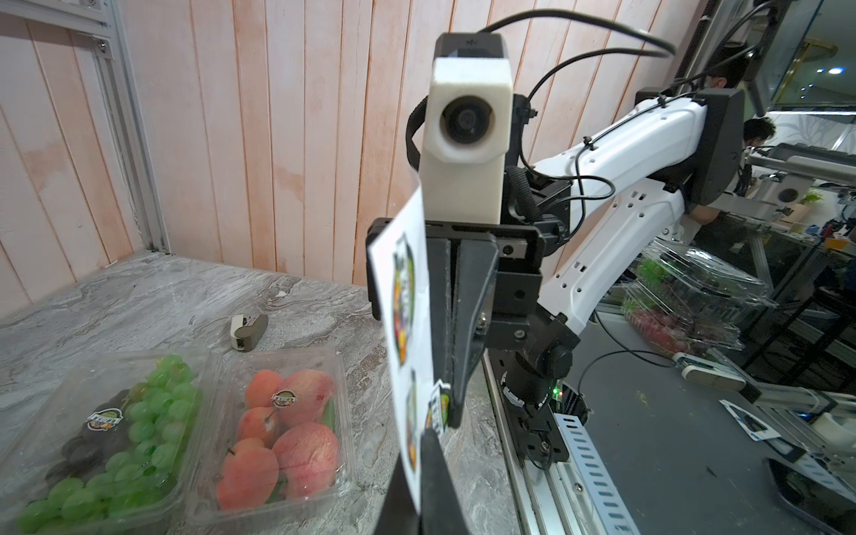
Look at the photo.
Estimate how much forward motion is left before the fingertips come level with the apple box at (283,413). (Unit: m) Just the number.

0.151

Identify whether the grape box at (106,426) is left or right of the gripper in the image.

left

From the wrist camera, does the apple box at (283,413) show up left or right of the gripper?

left

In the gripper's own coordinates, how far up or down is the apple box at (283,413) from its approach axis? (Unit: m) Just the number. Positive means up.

-0.169

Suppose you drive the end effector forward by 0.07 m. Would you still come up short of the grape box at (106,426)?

Yes.

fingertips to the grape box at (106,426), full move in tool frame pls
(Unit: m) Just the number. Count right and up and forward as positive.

[-0.279, -0.145, 0.118]

